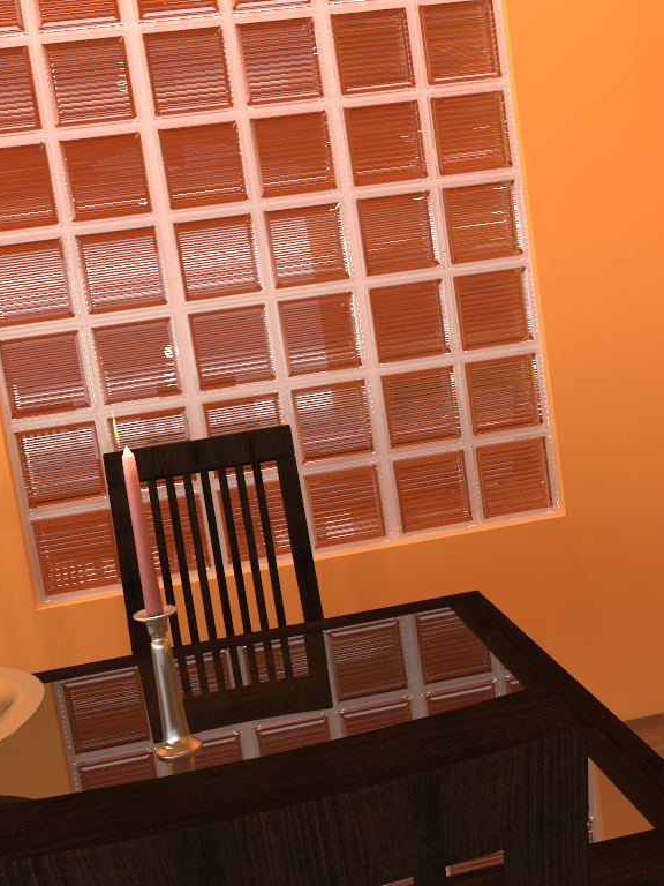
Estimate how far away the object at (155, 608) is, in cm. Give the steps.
Opposite edges: (127, 448), (180, 772)
Actual size ≈ 30.1 cm
Size in pixels = √((180 − 127)² + (772 − 448)²) = 328 px
Focal length ≈ 1020 px
Distance = focal length × actual size ÷ size in pixels = 1020 × 30.1 ÷ 328 = 93.6 cm
